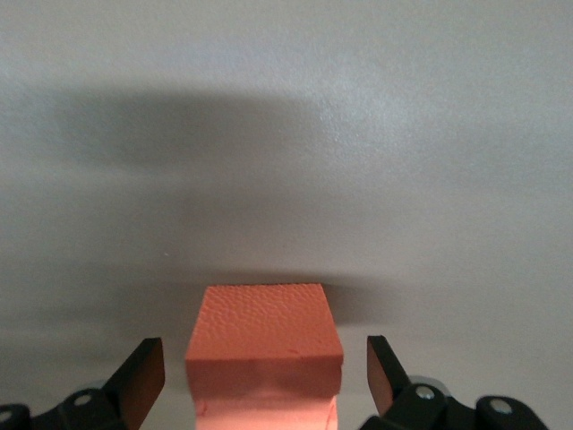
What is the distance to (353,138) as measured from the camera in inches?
6.54

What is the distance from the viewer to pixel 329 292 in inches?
7.38

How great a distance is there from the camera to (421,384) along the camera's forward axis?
0.107 meters

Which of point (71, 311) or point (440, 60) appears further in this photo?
point (71, 311)

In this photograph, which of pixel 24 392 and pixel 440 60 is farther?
pixel 24 392

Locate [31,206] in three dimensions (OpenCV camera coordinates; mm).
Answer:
(-124, -5, 165)

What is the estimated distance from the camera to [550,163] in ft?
0.577

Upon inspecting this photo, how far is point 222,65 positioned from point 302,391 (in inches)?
5.54

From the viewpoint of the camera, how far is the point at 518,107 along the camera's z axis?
0.167 m

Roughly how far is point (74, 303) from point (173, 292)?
51mm

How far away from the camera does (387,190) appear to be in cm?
17.4

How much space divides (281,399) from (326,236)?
7.9 centimetres

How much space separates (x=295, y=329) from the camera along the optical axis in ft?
0.476

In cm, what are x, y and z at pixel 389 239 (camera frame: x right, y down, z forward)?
(5.3, 1.2, 18.1)

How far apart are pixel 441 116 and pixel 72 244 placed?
0.629ft

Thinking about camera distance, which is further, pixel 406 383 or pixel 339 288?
pixel 339 288

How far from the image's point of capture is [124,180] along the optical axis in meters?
0.165
